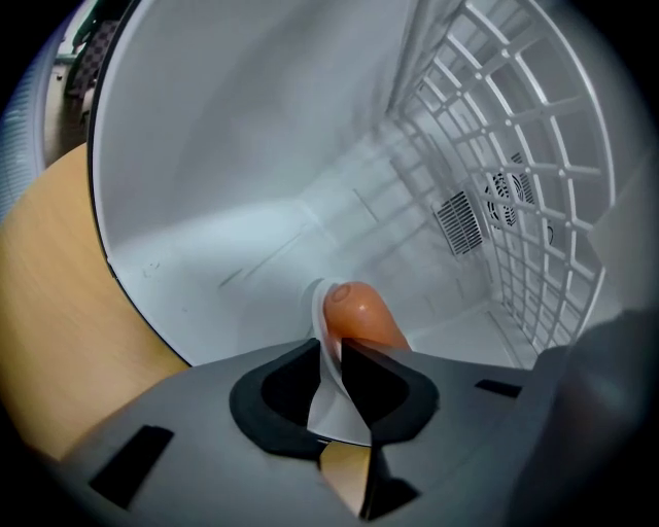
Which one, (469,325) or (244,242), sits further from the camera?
(469,325)

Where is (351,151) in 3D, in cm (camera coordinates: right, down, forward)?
(2.6, -13.4, 16.3)

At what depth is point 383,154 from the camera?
160mm

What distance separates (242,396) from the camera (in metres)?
0.042

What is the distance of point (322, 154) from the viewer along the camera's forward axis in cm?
13.7

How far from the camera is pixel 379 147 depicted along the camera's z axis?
15.6 centimetres

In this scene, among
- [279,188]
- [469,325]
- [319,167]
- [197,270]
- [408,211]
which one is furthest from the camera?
[469,325]

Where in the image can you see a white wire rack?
[515, 205]

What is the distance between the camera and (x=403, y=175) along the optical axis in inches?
6.58

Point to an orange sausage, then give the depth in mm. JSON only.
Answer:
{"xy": [354, 315], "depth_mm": 107}

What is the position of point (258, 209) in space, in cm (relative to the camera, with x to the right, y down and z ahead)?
(-6.3, -4.8, 12.8)

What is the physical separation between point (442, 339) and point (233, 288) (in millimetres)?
333

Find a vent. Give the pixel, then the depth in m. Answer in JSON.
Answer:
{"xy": [457, 222], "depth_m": 0.178}

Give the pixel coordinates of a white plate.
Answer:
[331,409]

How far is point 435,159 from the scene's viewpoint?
0.149m

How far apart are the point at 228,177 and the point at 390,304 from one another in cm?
27.4

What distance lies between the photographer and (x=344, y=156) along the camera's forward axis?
16.7cm

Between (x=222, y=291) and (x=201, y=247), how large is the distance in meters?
0.030

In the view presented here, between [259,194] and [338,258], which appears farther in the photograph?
[338,258]

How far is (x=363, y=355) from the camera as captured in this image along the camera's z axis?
7.7 centimetres

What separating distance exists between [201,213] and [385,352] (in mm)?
133
